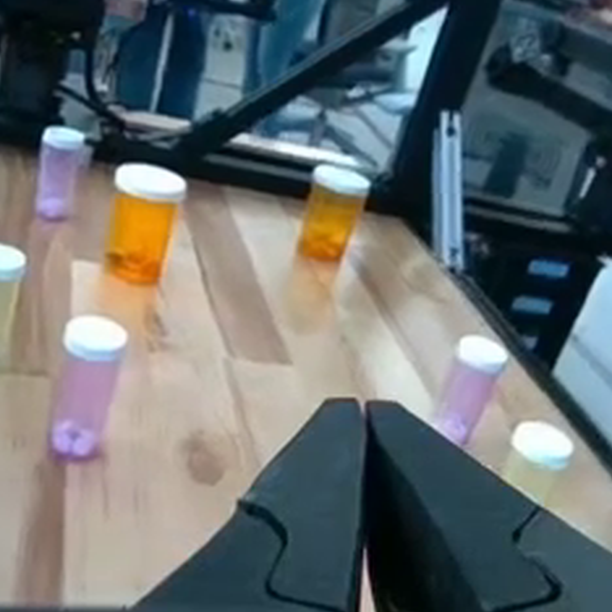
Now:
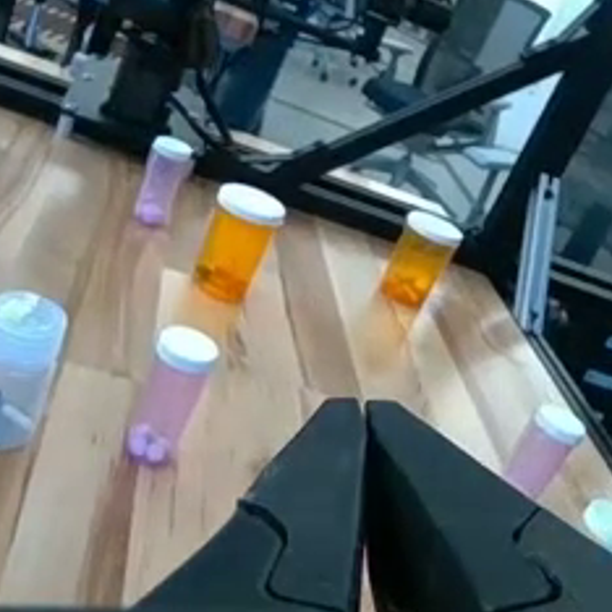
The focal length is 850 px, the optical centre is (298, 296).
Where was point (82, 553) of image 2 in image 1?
[15, 560]
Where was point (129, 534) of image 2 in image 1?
[63, 534]
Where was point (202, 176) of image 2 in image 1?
[103, 161]
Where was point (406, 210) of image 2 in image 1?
[312, 166]
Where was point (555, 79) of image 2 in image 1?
[441, 16]
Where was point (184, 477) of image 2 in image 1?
[114, 467]
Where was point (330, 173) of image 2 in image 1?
[234, 140]
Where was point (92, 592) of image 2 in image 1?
[31, 595]
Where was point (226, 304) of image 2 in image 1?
[142, 287]
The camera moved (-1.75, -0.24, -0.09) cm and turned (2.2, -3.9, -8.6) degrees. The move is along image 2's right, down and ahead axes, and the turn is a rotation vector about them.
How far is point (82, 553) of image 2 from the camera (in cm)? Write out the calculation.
Match in image 1: (15, 560)
Lens distortion: small
Without the rotation = (15, 560) rotated by (-2.2, 3.9, 8.6) degrees = (37, 549)
Disparity in x = 37 − 82 = -45 px
Pixels from centre = 37 − 298 = -261 px
Depth = (focal length × move right − pixels from centre × move ahead) / disparity = (850 × (-1.75) − (-261) × (-0.09)) / (-45) = (-1487.5 − 23.49) / (-45) = -1510.99 / (-45) = 33.6 cm
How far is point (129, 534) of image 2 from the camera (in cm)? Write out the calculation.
Match in image 1: (63, 534)
Lens distortion: small
Without the rotation = (63, 534) rotated by (-2.2, 3.9, 8.6) degrees = (87, 531)
Disparity in x = 87 − 129 = -42 px
Pixels from centre = 87 − 298 = -211 px
Depth = (focal length × move right − pixels from centre × move ahead) / disparity = (850 × (-1.75) − (-211) × (-0.09)) / (-42) = (-1487.5 − 18.99) / (-42) = -1506.49 / (-42) = 35.9 cm
